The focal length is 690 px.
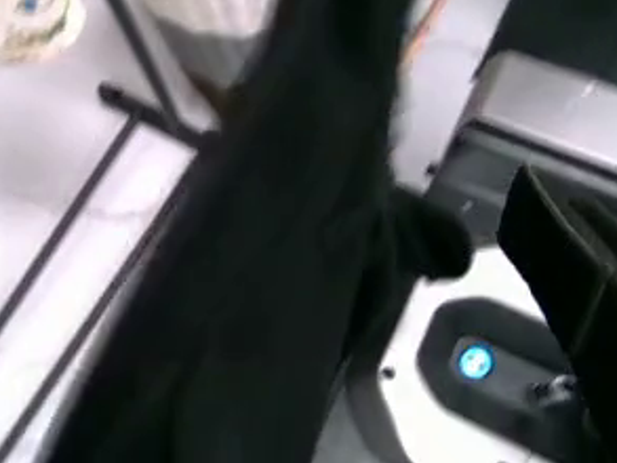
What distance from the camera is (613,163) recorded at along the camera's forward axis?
433 mm

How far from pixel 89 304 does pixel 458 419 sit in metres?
0.927

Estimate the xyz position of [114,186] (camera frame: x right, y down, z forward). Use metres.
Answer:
(-0.369, -0.086, 1.270)

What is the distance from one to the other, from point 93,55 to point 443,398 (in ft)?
3.987

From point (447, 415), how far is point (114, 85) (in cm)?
114.7

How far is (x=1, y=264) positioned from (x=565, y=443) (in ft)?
3.612

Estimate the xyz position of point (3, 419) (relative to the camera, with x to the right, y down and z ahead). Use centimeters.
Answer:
(-52.0, 32.5, 111.3)

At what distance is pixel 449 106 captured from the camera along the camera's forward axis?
4.183ft

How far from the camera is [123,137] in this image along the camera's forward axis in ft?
4.287

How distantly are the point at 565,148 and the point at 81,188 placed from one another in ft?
3.356

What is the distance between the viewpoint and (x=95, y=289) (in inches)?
47.03

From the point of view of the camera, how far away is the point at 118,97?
1.321 metres

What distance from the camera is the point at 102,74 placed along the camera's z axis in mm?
1367

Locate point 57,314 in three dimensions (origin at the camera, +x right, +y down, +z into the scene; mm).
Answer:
(-447, 150, 1178)

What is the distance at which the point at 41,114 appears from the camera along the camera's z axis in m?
1.344

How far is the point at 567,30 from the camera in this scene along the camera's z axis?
1.536 ft

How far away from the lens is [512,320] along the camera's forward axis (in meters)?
0.407
